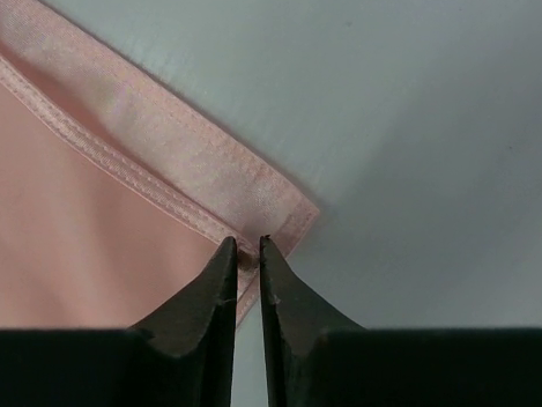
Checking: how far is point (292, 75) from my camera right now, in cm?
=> The depth is 14 centimetres.
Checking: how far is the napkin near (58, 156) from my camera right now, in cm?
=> The depth is 15 centimetres.
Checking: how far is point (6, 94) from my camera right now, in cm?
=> The depth is 15 centimetres.
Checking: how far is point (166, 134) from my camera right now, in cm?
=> The depth is 15 centimetres.
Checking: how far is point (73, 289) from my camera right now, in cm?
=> The depth is 16 centimetres.
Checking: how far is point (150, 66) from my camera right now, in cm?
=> The depth is 15 centimetres.
